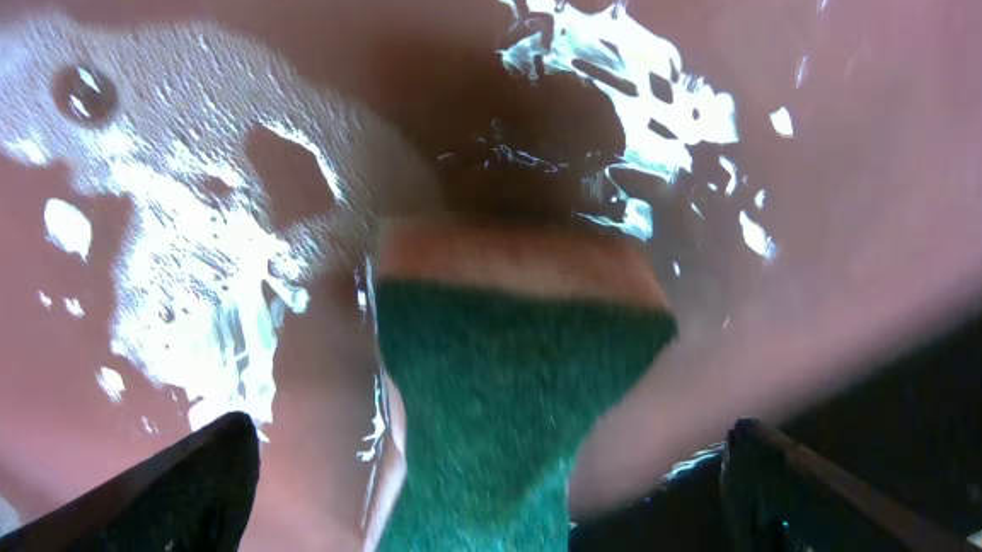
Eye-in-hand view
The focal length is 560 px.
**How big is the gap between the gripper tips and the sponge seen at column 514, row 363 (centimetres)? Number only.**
1.6

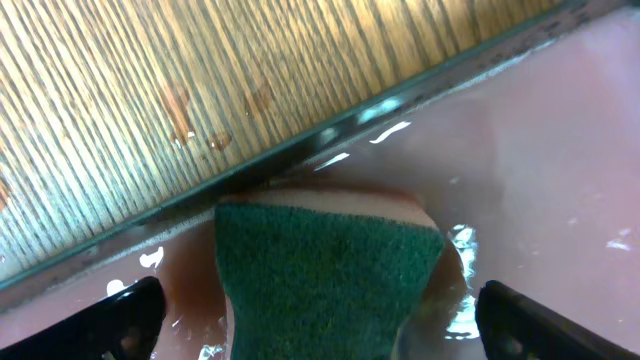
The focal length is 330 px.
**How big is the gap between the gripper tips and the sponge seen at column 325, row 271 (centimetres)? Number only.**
2.2

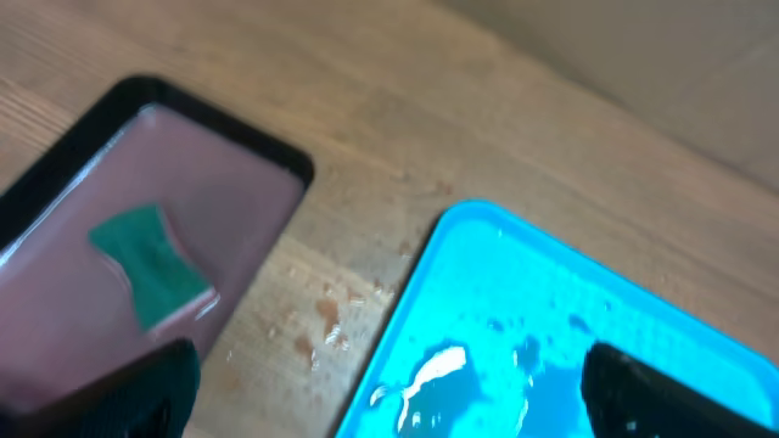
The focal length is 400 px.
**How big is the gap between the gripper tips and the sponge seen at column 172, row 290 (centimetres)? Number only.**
25.2

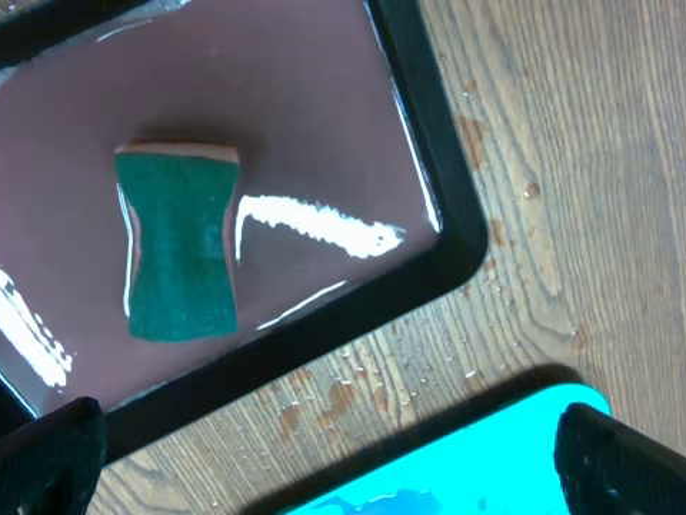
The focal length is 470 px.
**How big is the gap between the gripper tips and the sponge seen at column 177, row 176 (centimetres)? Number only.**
14.2

